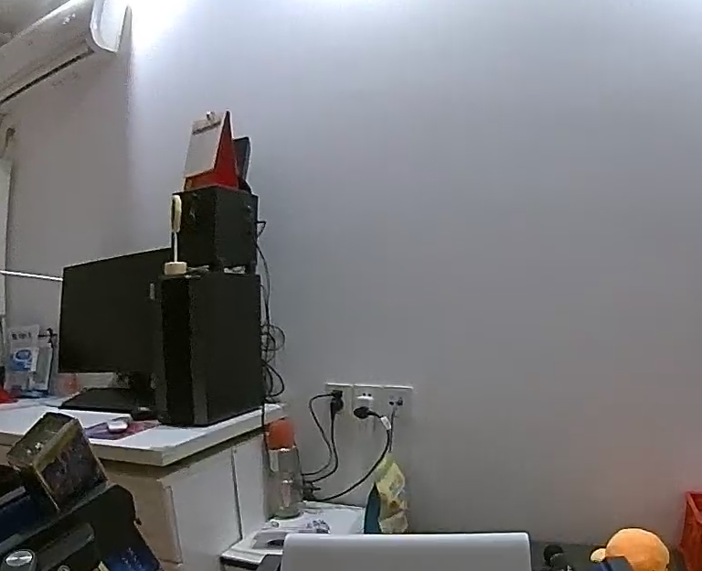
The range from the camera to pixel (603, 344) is 124.1 cm.
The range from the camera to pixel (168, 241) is 175.2 cm.
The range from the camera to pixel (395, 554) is 9.4 cm.
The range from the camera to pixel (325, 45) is 157.1 cm.
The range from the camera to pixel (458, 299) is 138.4 cm.
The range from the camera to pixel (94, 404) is 157.9 cm.
